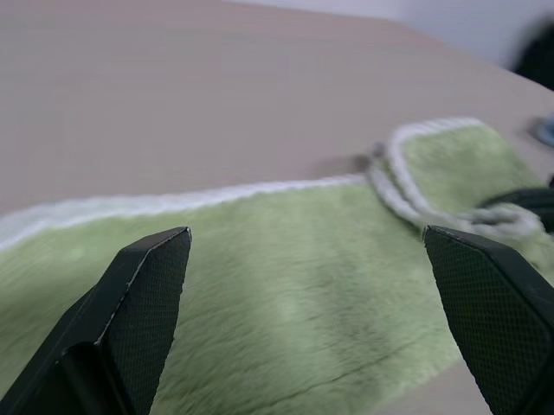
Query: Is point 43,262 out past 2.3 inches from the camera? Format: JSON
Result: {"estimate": true}
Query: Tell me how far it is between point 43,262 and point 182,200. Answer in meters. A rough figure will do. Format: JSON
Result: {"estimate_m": 0.07}
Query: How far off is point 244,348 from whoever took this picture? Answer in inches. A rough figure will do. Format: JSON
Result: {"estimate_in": 5}
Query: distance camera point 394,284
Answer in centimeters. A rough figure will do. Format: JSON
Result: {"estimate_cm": 16}
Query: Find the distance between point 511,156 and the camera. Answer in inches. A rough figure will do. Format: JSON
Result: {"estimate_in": 10}
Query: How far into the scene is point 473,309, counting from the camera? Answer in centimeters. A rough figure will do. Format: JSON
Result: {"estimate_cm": 8}
